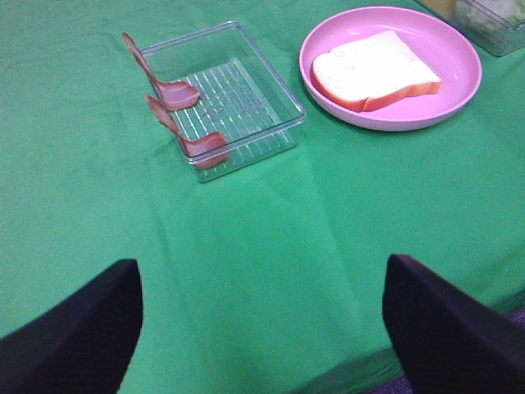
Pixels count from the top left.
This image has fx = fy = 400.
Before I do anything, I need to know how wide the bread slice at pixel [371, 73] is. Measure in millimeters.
129
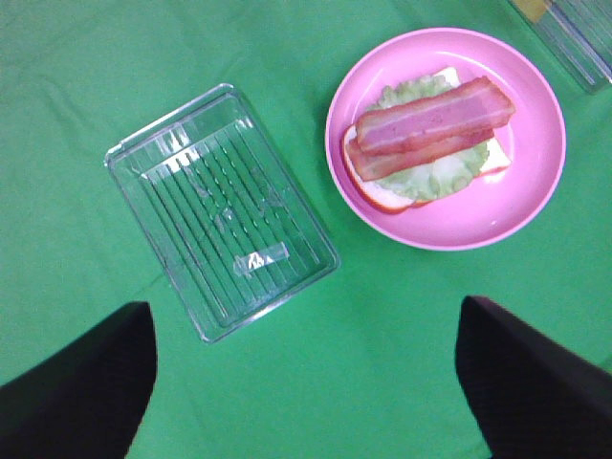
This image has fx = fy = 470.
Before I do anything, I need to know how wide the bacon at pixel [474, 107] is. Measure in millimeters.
41
